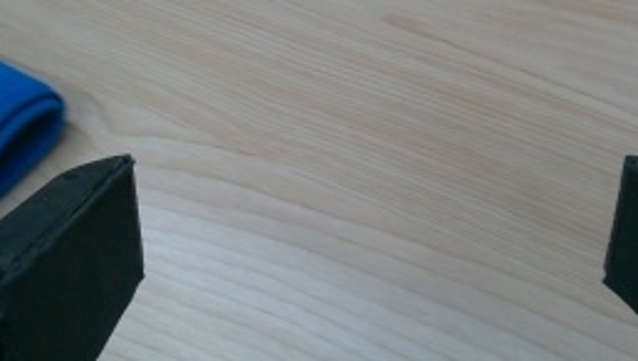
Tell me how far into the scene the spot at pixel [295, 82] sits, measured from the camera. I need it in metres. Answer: ~0.222 metres
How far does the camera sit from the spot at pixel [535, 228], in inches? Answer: ~7.0 inches
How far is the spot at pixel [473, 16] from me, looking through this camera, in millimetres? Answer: ~237 millimetres
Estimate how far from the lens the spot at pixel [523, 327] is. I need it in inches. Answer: ~6.3 inches
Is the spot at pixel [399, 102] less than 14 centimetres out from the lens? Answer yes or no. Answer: no
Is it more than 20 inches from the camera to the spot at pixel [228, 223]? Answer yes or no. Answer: no
